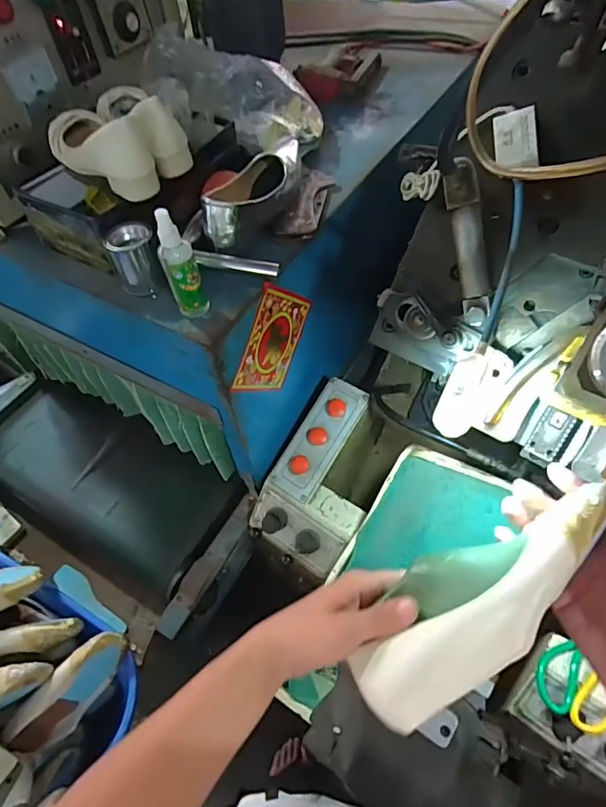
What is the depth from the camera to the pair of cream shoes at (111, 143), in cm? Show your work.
Opposite edges: (50, 149), (189, 149)
Real span across the view ≈ 18.6 cm
Span in pixels = 189 − 50 = 139 px
Focal length ≈ 470 px
Depth = focal length × real span ÷ span in pixels = 470 × 18.6 ÷ 139 = 62.9 cm
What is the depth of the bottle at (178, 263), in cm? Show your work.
Opposite edges: (160, 208), (196, 318)
Real span across the view ≈ 13.7 cm
Span in pixels = √((196 − 160)² + (318 − 208)²) = 116 px
Depth = focal length × real span ÷ span in pixels = 470 × 13.7 ÷ 116 = 55.5 cm
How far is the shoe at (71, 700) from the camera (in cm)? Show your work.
Opposite edges: (123, 638), (14, 751)
Real span across the view ≈ 24.2 cm
Span in pixels = √((123 − 14)² + (751 − 638)²) = 157 px
Depth = focal length × real span ÷ span in pixels = 470 × 24.2 ÷ 157 = 72.4 cm
